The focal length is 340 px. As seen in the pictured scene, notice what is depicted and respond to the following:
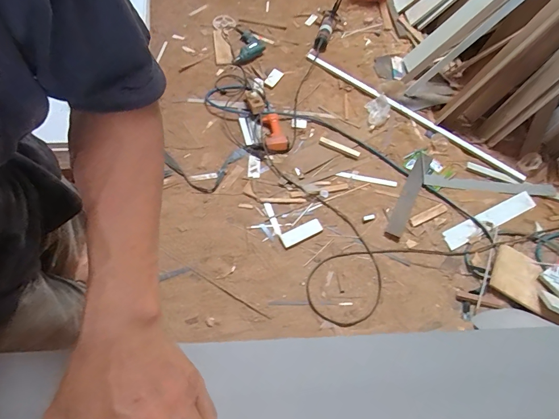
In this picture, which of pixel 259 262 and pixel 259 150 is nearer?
pixel 259 262

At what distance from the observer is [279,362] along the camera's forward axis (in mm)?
380

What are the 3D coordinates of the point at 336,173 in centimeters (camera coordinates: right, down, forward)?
(25.3, -16.1, 151.6)

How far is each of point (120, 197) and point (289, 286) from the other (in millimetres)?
1021

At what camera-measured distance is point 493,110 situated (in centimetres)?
171.7

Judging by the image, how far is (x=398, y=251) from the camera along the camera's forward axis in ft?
4.483

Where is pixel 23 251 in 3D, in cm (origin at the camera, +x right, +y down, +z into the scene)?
(-37.6, 6.2, 49.7)

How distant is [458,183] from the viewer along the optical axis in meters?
1.524

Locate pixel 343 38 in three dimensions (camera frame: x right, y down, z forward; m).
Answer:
(0.367, -0.981, 1.948)

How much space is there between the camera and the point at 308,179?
1.468m

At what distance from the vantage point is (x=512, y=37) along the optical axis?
159.2 centimetres

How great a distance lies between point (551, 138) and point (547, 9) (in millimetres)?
571

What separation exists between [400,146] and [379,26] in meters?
0.833

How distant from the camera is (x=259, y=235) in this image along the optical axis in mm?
1330

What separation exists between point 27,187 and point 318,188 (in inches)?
44.09

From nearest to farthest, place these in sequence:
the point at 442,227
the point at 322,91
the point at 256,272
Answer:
the point at 256,272 → the point at 442,227 → the point at 322,91

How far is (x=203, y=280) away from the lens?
1224 millimetres

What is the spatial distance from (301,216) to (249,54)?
90.8cm

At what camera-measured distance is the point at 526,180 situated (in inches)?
61.25

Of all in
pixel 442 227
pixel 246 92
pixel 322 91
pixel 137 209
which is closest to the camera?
pixel 137 209

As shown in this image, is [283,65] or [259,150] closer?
[259,150]

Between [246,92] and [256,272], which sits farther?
[246,92]

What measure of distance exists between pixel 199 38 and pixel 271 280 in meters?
1.388
